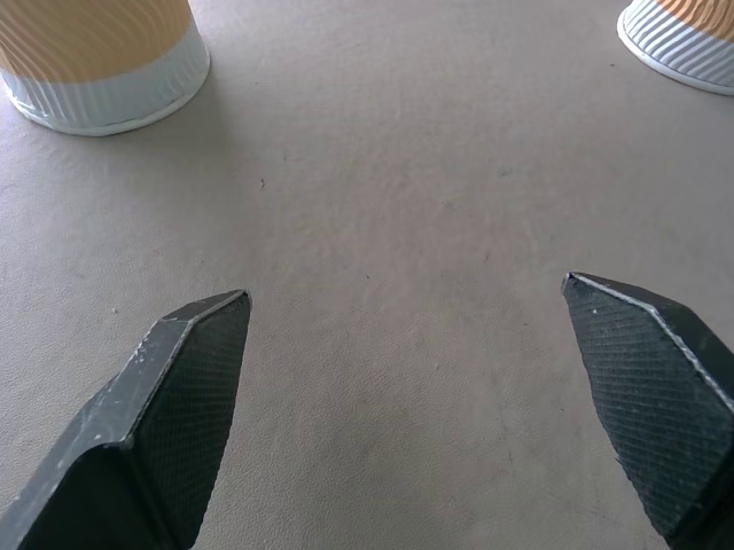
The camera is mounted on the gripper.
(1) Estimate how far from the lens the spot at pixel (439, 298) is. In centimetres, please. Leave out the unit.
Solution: 12.7
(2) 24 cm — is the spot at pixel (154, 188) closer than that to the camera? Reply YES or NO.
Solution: YES
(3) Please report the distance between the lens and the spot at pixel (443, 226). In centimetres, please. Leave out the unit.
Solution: 14.1
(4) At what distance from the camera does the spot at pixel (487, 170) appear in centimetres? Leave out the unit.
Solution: 15.4
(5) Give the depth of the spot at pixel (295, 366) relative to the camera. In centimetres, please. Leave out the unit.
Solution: 11.4
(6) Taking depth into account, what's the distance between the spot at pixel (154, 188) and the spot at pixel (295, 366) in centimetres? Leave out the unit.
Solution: 7.6
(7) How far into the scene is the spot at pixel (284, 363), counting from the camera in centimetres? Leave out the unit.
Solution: 11.4
